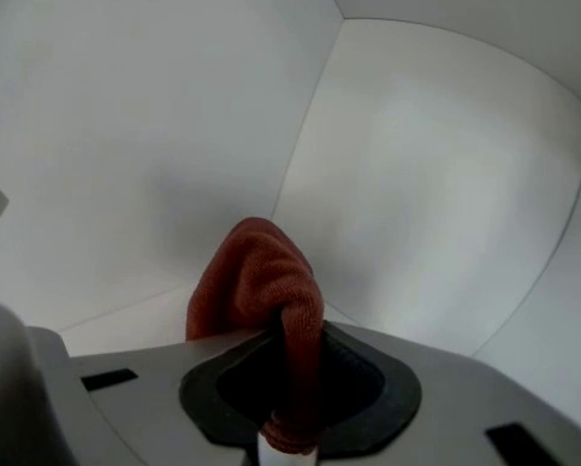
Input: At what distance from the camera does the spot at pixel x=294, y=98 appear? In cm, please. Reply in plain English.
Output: The camera is separated from the spot at pixel x=294, y=98 by 13.4 cm.
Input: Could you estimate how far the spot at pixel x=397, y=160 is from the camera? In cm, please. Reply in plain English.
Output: The scene depth at the spot at pixel x=397, y=160 is 12.3 cm.
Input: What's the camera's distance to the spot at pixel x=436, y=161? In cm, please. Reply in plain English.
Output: The estimated depth of the spot at pixel x=436, y=161 from the camera is 10.7 cm.
